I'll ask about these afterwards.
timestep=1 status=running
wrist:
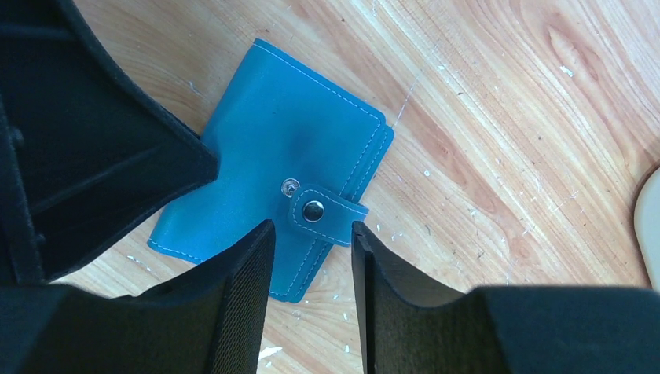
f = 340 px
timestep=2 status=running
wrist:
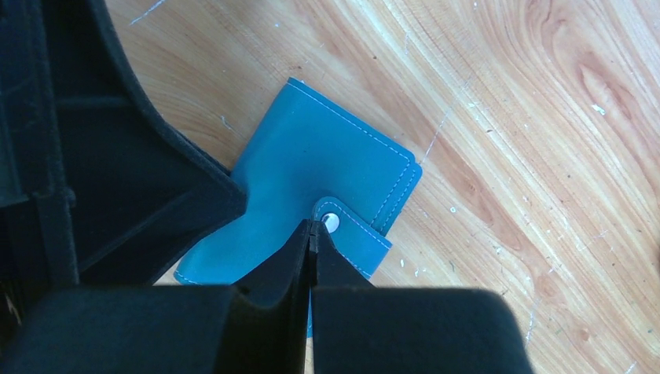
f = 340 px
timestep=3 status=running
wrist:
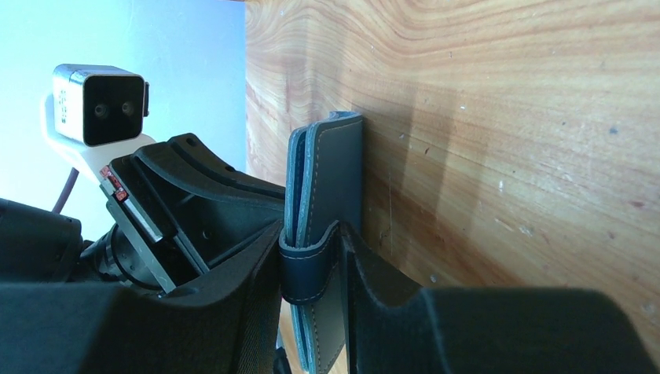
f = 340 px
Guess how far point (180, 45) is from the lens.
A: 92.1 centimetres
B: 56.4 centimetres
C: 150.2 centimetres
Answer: B: 56.4 centimetres
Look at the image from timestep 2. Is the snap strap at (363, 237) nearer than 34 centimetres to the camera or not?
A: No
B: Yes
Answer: B: Yes
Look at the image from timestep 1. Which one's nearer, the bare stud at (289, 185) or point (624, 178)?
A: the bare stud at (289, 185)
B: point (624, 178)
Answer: A: the bare stud at (289, 185)
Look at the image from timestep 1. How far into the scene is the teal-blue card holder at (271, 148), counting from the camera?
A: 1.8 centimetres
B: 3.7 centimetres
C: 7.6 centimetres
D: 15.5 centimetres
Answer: D: 15.5 centimetres
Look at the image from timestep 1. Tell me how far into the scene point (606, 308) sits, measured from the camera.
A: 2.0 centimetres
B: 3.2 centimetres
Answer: B: 3.2 centimetres
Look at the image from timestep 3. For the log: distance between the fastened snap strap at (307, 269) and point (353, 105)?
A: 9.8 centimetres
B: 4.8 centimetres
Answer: A: 9.8 centimetres
